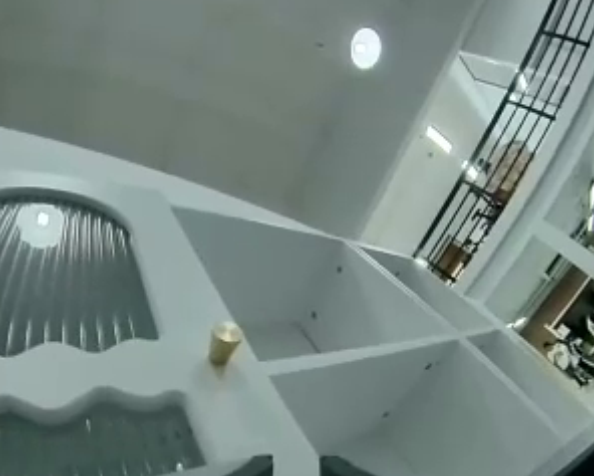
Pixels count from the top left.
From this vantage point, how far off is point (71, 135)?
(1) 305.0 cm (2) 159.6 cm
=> (1)
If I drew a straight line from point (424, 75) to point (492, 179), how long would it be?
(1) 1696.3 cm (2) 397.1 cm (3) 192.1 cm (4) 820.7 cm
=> (3)
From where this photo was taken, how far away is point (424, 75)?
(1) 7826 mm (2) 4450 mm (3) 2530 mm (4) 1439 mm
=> (2)
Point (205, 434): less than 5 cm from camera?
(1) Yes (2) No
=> (2)
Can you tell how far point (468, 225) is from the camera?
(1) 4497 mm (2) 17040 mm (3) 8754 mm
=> (1)
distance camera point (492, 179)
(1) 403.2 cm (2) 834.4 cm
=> (1)
